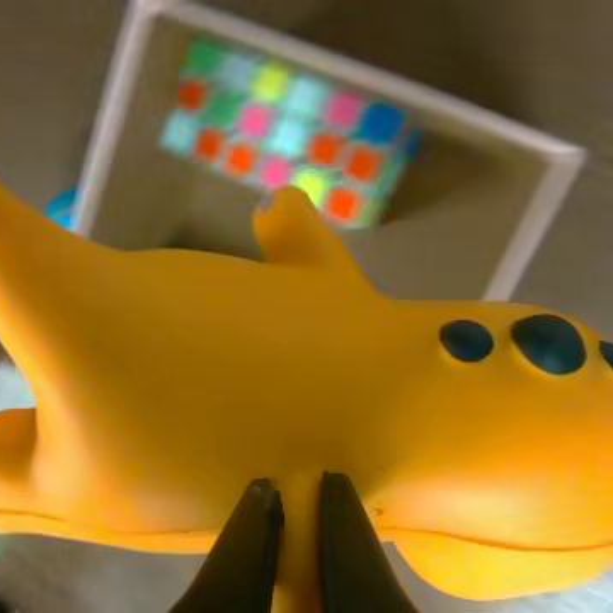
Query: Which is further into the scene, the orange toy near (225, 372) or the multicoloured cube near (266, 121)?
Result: the multicoloured cube
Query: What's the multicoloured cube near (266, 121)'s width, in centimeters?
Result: 6 centimeters
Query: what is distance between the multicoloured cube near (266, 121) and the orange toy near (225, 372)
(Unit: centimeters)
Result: 20 centimeters
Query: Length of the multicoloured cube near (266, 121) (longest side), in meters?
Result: 0.12 meters
